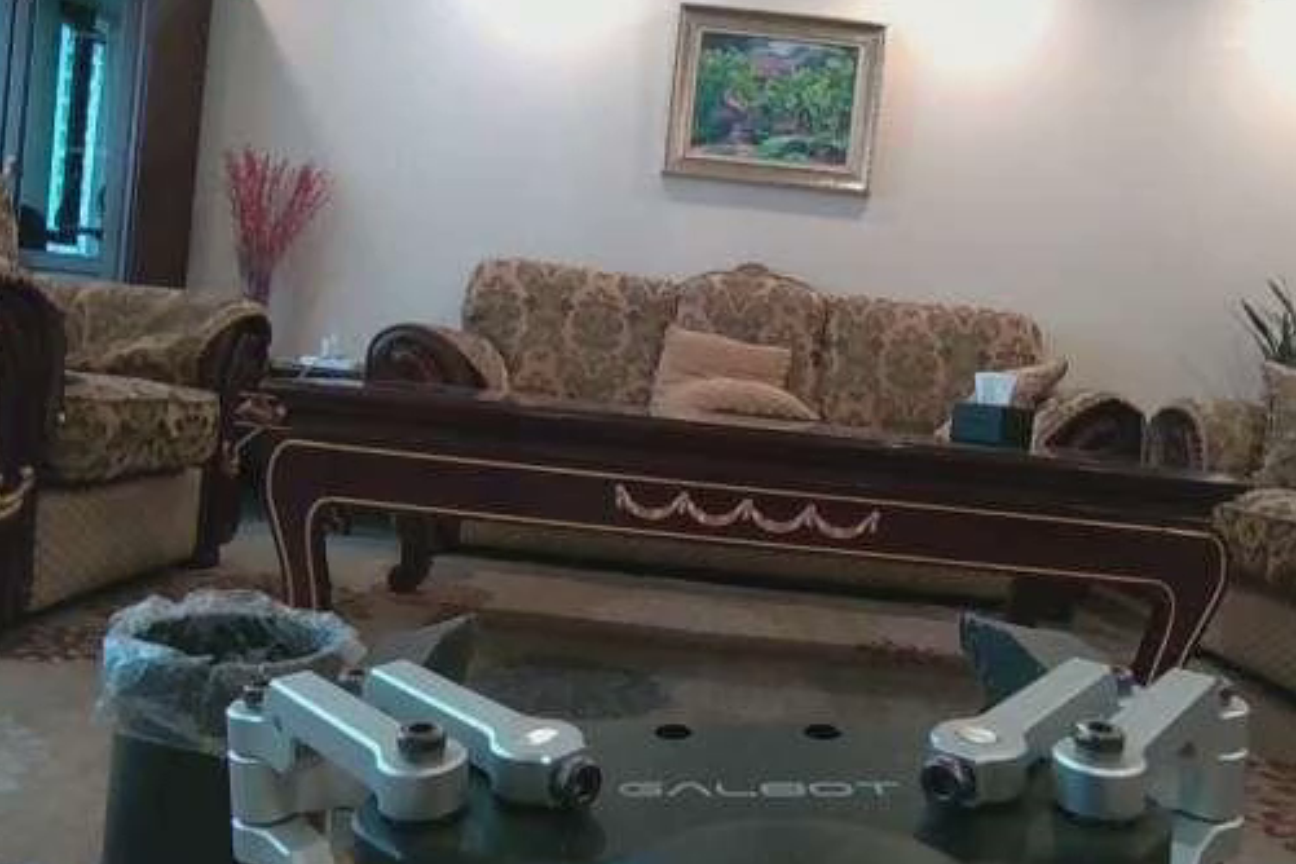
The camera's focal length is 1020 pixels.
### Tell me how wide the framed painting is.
Looks like 2.6 feet.

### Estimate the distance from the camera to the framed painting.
12.6 feet or so.

